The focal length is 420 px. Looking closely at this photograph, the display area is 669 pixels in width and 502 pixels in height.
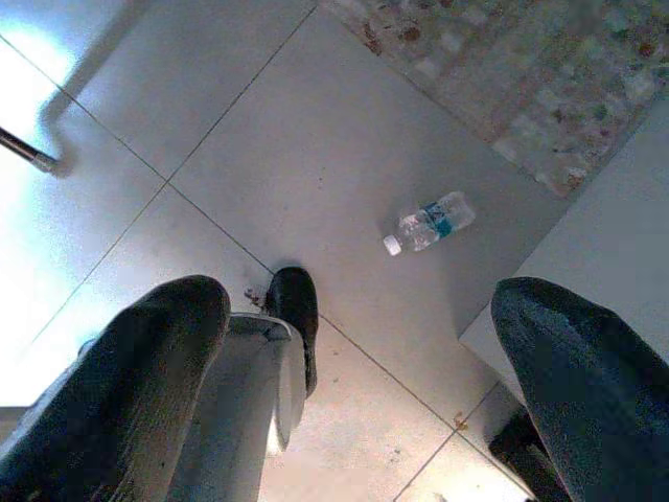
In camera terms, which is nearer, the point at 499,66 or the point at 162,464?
the point at 162,464

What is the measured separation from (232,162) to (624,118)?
1.912 ft

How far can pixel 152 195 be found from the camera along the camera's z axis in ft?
2.118

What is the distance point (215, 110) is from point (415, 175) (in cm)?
31.9

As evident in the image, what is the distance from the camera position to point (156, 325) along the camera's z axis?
7.1 cm

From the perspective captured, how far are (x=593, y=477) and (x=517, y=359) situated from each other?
0.026 meters

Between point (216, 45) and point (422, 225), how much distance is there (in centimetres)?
40.9

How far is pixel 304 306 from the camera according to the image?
2.047 feet

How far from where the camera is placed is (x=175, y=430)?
7.6cm

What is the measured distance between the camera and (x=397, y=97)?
2.104ft

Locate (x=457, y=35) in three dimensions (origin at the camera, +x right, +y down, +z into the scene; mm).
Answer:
(184, -316, 630)

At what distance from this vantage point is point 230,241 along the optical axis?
0.651 meters

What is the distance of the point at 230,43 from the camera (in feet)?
2.076

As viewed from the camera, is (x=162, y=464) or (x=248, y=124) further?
(x=248, y=124)

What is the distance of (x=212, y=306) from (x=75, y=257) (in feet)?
2.197

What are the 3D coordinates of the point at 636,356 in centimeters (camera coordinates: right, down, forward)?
(4.6, 1.7, 6.4)

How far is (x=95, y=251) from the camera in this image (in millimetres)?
650

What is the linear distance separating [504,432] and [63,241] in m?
0.743

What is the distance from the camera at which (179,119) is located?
2.098 feet

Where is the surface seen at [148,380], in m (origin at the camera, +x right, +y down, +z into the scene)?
(-0.028, 0.021, 0.065)
